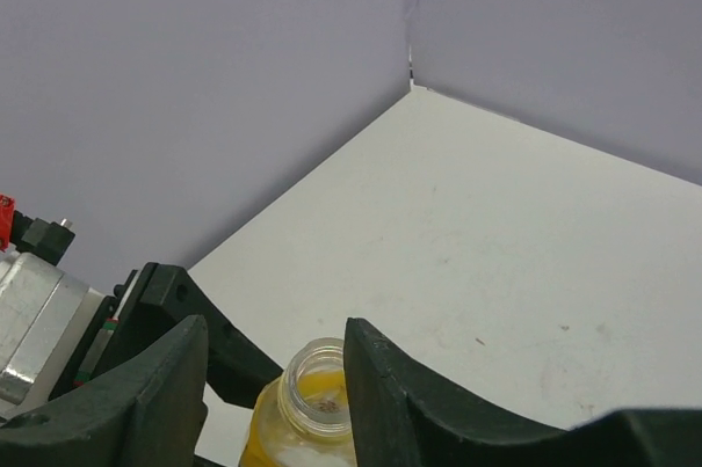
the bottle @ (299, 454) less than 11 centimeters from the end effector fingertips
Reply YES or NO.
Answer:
YES
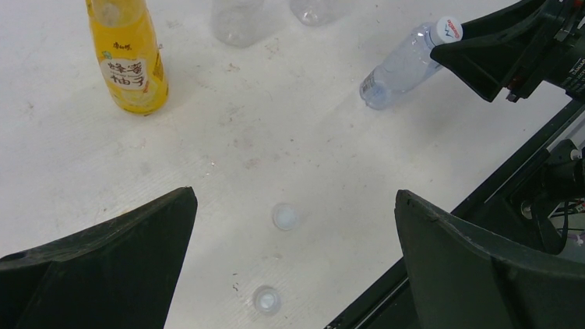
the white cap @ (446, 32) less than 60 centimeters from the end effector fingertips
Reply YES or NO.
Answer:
YES
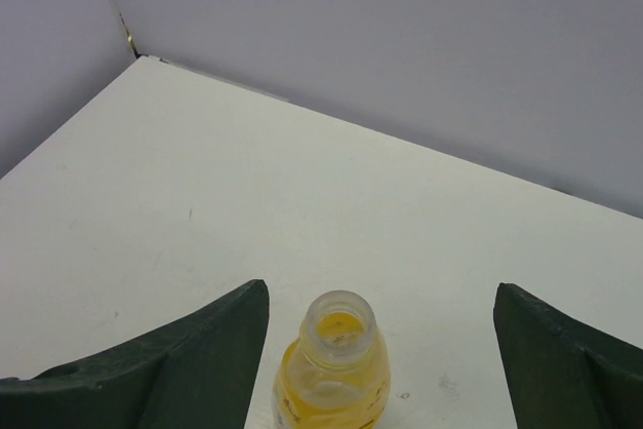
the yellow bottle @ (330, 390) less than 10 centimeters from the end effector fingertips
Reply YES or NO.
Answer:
YES
